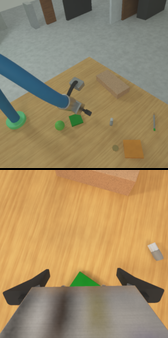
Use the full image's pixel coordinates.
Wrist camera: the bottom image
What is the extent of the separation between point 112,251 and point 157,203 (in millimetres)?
146

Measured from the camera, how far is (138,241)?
193 mm

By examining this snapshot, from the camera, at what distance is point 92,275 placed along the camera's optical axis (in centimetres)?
18.7

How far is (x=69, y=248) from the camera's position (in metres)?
0.197

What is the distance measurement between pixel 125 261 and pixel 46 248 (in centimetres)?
16.8

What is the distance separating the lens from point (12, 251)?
0.663ft

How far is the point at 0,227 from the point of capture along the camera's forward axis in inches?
8.35

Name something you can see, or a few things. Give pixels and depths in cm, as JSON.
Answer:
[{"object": "plug", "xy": [155, 252], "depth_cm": 17.7}]

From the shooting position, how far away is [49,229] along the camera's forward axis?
0.206 meters

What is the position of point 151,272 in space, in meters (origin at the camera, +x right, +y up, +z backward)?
(0.132, -0.035, -0.183)

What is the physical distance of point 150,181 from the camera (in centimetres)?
21.3

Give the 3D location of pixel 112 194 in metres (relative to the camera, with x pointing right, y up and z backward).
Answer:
(0.065, 0.135, -0.212)

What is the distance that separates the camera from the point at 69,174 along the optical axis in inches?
8.30

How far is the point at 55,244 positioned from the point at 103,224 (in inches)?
4.49
